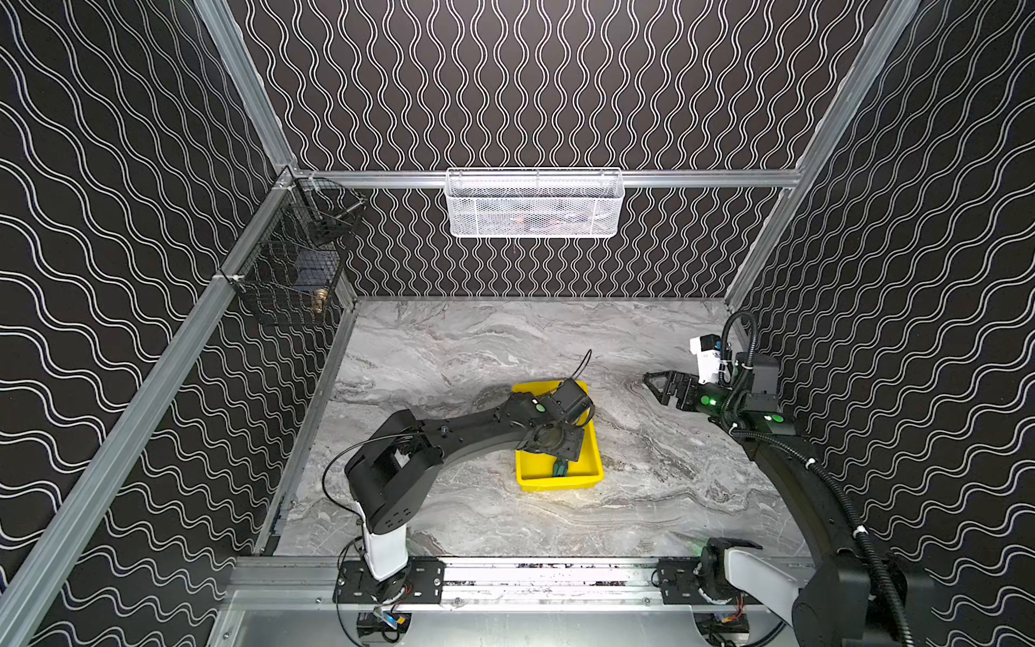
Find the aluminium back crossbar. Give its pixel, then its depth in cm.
(301, 177), 92.9 cm
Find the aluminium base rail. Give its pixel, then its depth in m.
(256, 584), 0.772 m
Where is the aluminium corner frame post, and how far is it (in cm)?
(789, 201), 97.6 cm
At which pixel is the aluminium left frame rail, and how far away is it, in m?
(119, 432), 0.530 m
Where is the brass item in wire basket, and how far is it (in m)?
(317, 299), 0.836 m
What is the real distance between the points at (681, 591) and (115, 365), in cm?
96.5
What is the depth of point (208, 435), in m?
0.702
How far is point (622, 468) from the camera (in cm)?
90.2
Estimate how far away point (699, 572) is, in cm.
75.0
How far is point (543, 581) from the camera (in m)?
0.772
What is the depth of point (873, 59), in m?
0.751
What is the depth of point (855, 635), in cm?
39.9
